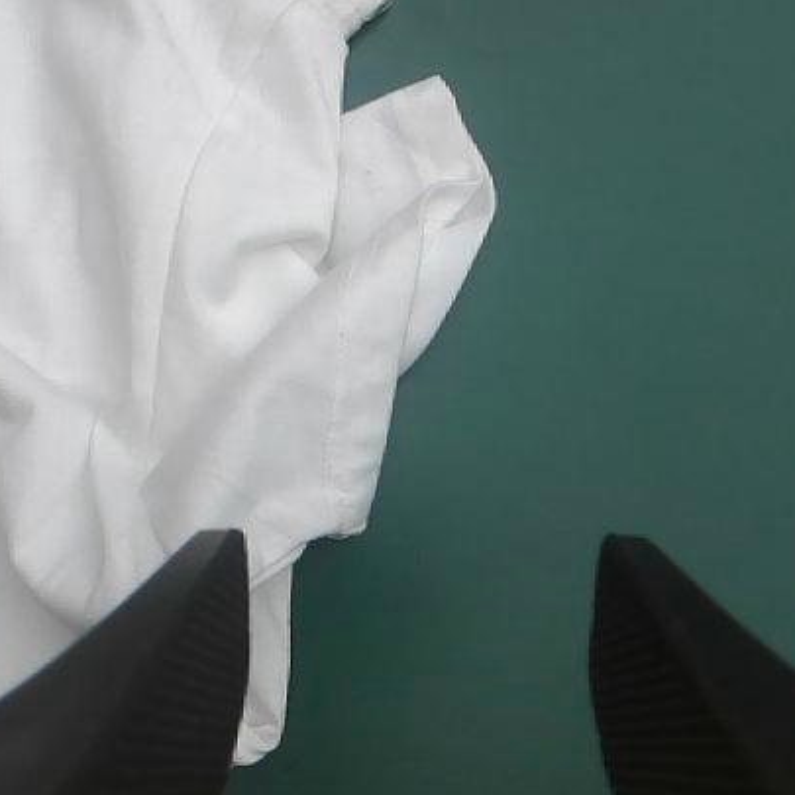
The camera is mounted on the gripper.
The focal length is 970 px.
**Give the fingertip-relative position of the T-shirt at x=22, y=214, gripper frame.**
It's 11.8 centimetres left, 0.7 centimetres up and 18.4 centimetres forward.

